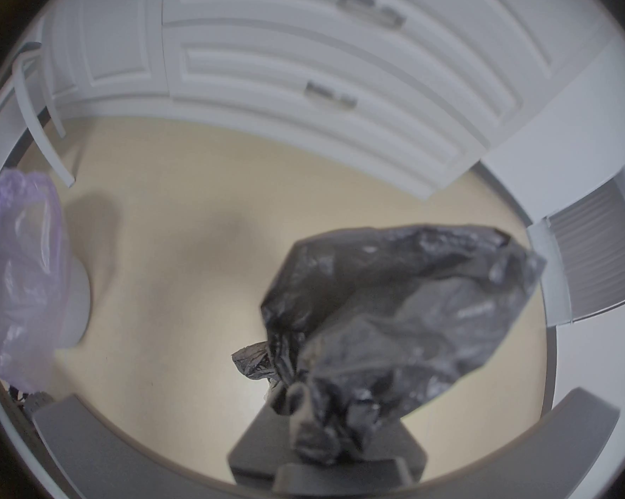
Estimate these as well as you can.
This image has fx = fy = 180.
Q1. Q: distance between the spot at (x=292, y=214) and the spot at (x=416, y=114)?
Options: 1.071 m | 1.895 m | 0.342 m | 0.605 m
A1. 0.342 m

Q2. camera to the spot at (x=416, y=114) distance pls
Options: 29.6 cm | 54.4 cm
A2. 29.6 cm

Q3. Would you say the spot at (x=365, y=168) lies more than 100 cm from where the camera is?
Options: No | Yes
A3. No

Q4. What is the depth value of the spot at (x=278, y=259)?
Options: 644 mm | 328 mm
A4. 328 mm

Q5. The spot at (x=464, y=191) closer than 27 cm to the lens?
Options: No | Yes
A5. No

